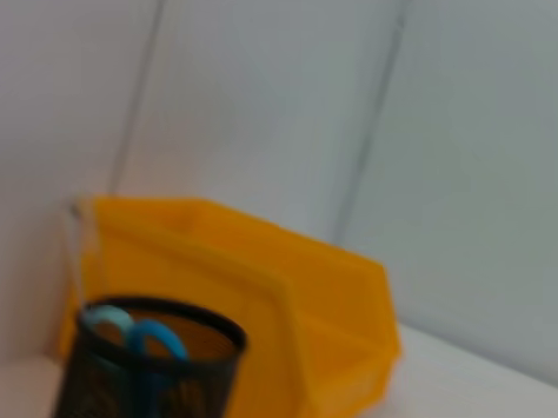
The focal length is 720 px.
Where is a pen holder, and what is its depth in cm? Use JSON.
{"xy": [127, 403], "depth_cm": 31.2}
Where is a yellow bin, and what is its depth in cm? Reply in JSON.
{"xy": [311, 305], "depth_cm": 56.3}
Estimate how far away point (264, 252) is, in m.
0.585
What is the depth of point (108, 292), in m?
0.492
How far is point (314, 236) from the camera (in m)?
0.841
